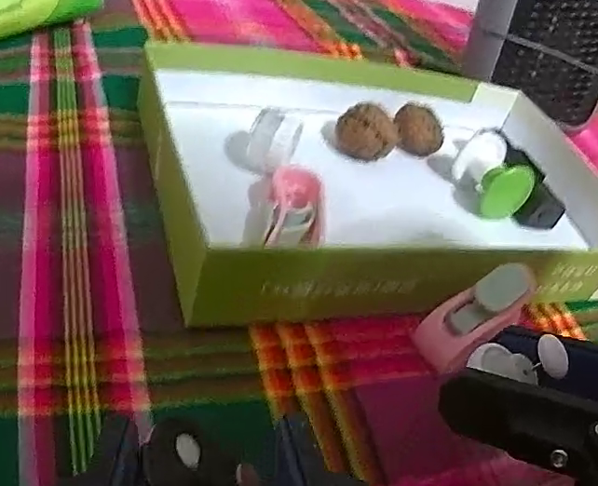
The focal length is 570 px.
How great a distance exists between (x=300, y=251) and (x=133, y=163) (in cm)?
10.5

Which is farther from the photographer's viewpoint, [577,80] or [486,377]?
[577,80]

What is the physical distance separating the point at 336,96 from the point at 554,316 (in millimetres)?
162

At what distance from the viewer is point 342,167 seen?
28.2 cm

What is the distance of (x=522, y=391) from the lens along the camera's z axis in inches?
5.18

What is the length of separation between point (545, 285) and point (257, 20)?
0.30 meters

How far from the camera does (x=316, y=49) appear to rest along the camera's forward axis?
400 mm

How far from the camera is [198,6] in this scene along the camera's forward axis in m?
0.41

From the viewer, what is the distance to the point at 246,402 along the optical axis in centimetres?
17.0

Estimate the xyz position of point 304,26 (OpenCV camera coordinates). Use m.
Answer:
(0.008, -0.173, 0.437)

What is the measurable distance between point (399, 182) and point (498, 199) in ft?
0.17

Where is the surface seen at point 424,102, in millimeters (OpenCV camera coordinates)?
(76, -83, 332)

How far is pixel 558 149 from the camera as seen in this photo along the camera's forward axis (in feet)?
1.06

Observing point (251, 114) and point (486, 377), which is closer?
point (486, 377)

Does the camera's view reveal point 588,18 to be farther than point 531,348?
Yes

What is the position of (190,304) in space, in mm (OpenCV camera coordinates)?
(-34, 19, 176)

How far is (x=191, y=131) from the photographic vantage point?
0.27m

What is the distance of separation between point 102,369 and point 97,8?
0.27m

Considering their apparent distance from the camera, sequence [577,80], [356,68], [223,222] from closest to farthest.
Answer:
[223,222] → [356,68] → [577,80]

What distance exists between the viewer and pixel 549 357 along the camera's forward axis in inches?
5.67

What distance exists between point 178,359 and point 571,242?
231 millimetres

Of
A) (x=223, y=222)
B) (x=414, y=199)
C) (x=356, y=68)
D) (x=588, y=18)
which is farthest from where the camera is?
(x=588, y=18)

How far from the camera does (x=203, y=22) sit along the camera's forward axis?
385 mm
